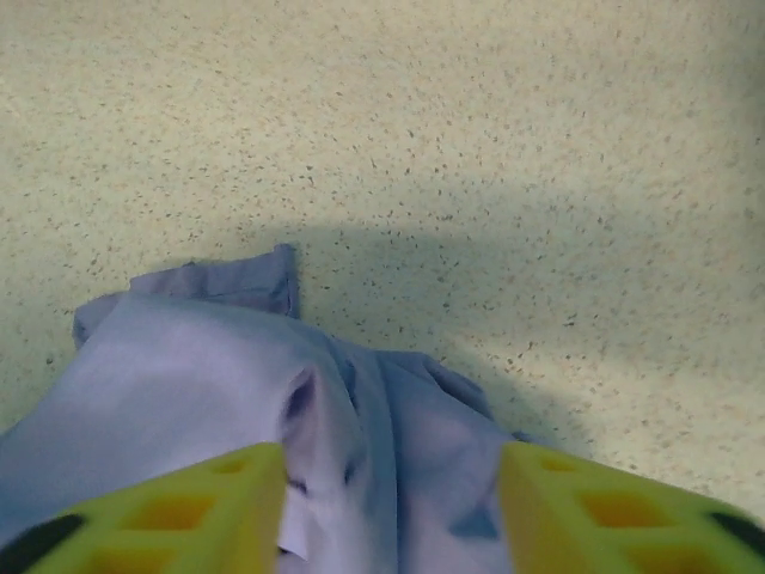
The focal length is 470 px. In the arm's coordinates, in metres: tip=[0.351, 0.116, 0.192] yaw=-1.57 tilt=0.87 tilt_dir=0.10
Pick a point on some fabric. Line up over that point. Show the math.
Fabric: at (367, 502)
Going straight down, the gripper lands at: (422, 479)
Error right in the picture ≈ -0.020 m
Error up in the picture ≈ -0.009 m
Picture right, in the arm's axes = (cos(yaw), sin(yaw)) = (cos(-1.57), sin(-1.57)) = (0.001, -1.000)
Picture up, in the arm's axes = (-sin(yaw), cos(yaw)) = (1.000, 0.001)
Move = error right × picture right + error up × picture up = -0.020 × (0.001, -1.000) + (-0.009) × (1.000, 0.001) = (-0.009, 0.020) m
Goal = tip + move = (0.351, 0.116) + (-0.009, 0.020) = (0.342, 0.136) m
Length of the move = √((-0.009)² + 0.020²) = 0.022 m
Lined up before the move (within 0.02 m)? 0.022 ≥ 0.02, so no
